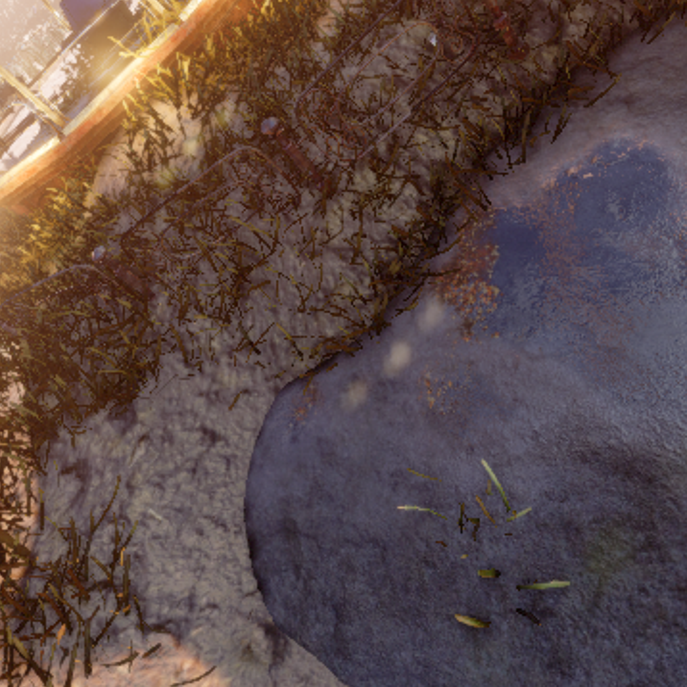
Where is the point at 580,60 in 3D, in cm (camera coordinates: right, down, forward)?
(189, -228, 481)

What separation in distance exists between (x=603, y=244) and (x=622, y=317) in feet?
1.88

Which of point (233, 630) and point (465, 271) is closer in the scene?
point (233, 630)

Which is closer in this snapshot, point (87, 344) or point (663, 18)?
point (663, 18)

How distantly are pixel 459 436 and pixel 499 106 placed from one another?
115 inches

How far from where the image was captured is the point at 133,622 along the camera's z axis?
4181 mm

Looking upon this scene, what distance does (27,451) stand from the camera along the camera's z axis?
5.46 meters

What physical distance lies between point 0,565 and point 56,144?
486 cm

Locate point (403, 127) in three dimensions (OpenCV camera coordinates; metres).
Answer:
(0.51, -1.86, 5.07)

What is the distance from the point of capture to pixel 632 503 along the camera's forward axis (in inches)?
129

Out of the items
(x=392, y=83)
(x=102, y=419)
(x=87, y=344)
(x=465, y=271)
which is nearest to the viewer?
(x=465, y=271)

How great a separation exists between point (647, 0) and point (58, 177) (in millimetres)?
7002

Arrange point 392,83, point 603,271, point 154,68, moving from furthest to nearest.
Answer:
point 154,68, point 392,83, point 603,271

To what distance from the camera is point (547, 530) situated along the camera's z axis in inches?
135

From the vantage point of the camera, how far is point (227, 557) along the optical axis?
446 centimetres

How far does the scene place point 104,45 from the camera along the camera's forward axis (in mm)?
9423

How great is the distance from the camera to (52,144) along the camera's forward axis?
7.15 metres

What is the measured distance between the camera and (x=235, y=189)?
5487 millimetres

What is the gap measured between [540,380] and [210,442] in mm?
2601

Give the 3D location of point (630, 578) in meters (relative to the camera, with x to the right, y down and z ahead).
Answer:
(1.26, 1.00, 3.13)

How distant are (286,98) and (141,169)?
1823mm

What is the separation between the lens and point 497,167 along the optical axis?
498 cm

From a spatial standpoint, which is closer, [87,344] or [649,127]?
[649,127]
